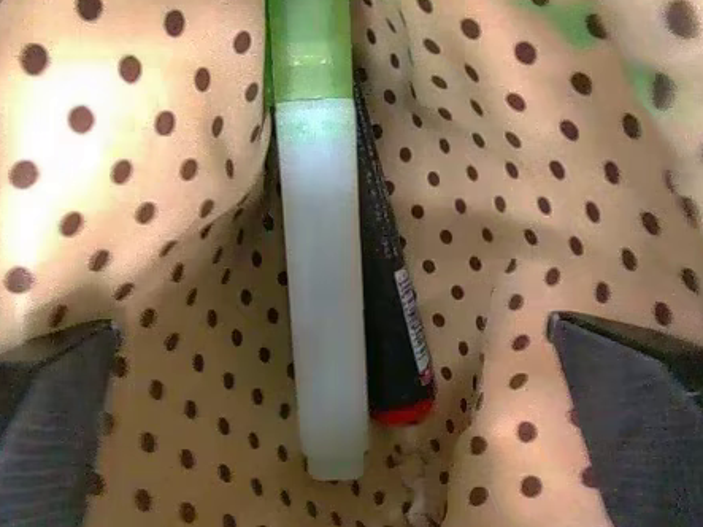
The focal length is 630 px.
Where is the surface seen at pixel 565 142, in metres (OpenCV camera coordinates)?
(0.036, -0.020, 0.108)

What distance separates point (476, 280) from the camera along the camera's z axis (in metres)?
0.157

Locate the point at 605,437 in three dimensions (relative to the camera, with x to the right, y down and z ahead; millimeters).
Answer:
(36, 25, 91)

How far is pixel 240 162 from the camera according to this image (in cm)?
12.5

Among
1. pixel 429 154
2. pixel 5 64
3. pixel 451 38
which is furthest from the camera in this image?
pixel 429 154

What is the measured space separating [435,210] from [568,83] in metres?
0.064

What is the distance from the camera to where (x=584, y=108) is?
98mm

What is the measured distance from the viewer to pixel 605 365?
0.090 meters

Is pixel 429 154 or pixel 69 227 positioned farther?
pixel 429 154

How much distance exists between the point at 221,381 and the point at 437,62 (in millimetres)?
83

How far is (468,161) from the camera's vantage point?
0.141 m

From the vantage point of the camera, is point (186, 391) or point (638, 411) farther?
point (186, 391)

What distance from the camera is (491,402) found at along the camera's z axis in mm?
135

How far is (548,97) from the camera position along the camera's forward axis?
0.104m

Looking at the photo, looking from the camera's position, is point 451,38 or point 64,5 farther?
point 451,38

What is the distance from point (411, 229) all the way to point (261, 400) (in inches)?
2.31

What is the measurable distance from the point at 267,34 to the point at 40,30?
5.7 cm

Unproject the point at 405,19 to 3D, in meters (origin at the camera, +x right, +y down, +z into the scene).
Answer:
(0.010, -0.046, 0.120)

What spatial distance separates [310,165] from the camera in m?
0.134

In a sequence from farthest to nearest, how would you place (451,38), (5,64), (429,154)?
(429,154), (451,38), (5,64)

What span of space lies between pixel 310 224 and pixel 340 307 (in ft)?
0.062

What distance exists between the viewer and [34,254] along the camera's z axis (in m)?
0.081

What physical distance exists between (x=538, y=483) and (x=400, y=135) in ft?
0.284
